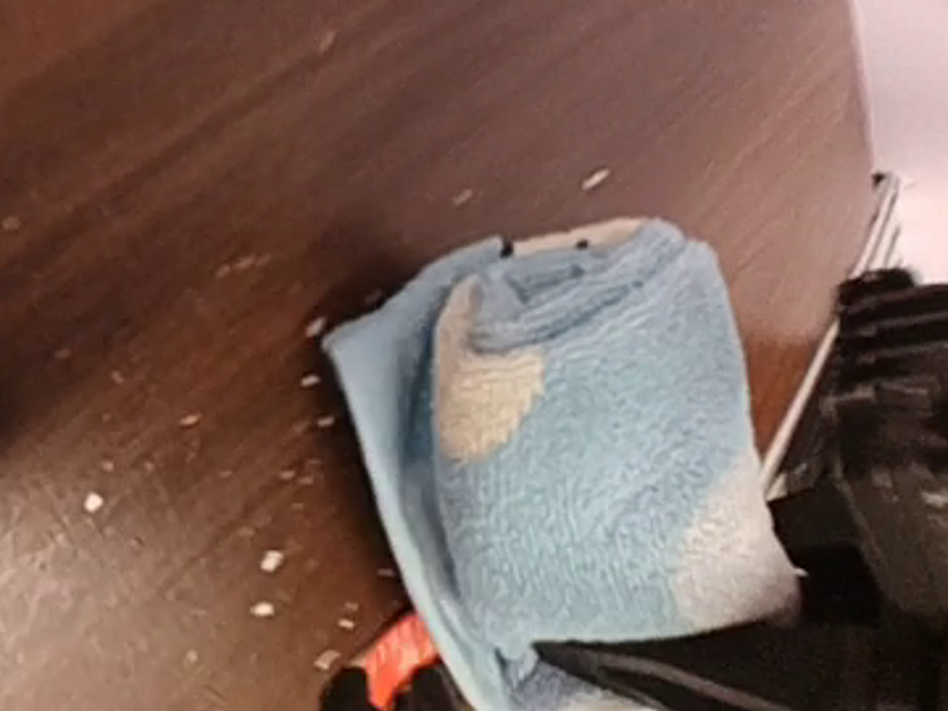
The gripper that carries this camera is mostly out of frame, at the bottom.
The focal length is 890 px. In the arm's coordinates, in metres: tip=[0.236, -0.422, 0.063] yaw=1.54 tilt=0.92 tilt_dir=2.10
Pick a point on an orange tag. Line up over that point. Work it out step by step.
Orange tag: pixel (412, 641)
Spot straight below the gripper: (109, 571)
Error right in the picture ≈ 0.077 m
Error up in the picture ≈ -0.037 m
Picture right, in the arm's axes = (cos(yaw), sin(yaw)) = (cos(1.54), sin(1.54)) = (0.031, 1.000)
Picture up, in the arm's axes = (-sin(yaw), cos(yaw)) = (-1.000, 0.031)
Move = error right × picture right + error up × picture up = 0.077 × (0.031, 1.000) + (-0.037) × (-1.000, 0.031) = (0.039, 0.076) m
Goal = tip + move = (0.236, -0.422) + (0.039, 0.076) = (0.275, -0.346) m
Distance to move = √(0.039² + 0.076²) = 0.085 m
Lined up already (within 0.02 m)? 0.085 ≥ 0.02, so no
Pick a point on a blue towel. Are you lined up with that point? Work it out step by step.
Blue towel: pixel (546, 393)
Spot straight below the gripper: (109, 571)
Error right in the picture ≈ 0.053 m
Error up in the picture ≈ 0.030 m
Picture right, in the arm's axes = (cos(yaw), sin(yaw)) = (cos(1.54), sin(1.54)) = (0.031, 1.000)
Picture up, in the arm's axes = (-sin(yaw), cos(yaw)) = (-1.000, 0.031)
Move = error right × picture right + error up × picture up = 0.053 × (0.031, 1.000) + 0.030 × (-1.000, 0.031) = (-0.028, 0.054) m
Goal = tip + move = (0.236, -0.422) + (-0.028, 0.054) = (0.208, -0.368) m
Distance to move = √((-0.028)² + 0.054²) = 0.061 m
Lined up (within 0.02 m)? 0.061 ≥ 0.02, so no
